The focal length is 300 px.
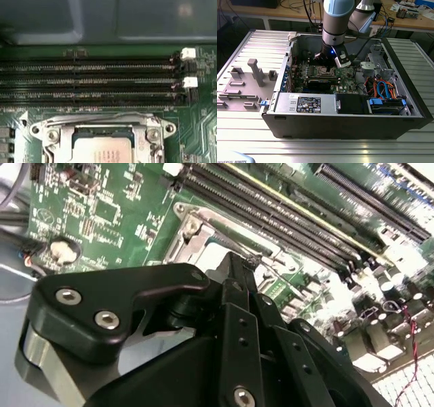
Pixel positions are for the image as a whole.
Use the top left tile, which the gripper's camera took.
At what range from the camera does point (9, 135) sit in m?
0.202

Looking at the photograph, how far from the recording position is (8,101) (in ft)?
0.696

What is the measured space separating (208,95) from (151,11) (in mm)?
78

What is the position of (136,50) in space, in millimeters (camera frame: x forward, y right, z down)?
(227, 21, -22)

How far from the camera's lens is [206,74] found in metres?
0.223

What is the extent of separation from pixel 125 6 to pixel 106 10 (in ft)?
0.039

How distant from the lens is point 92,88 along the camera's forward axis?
217 millimetres

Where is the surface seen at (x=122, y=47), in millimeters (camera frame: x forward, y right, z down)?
(227, 10, -25)

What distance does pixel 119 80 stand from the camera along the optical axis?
22.0 cm

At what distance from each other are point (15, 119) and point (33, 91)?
0.024 meters

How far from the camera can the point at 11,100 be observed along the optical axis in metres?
0.212

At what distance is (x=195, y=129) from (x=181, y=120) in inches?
0.47

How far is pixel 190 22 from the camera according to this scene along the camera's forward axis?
201mm

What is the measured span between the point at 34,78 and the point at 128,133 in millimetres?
78

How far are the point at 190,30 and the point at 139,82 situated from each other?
50mm

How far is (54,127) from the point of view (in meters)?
0.204

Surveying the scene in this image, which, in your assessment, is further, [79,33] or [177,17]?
[79,33]

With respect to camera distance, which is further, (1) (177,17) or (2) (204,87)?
(2) (204,87)

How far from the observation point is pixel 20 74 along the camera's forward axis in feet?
0.716

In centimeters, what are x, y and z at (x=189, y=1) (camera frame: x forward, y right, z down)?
(17.6, 4.6, -4.5)
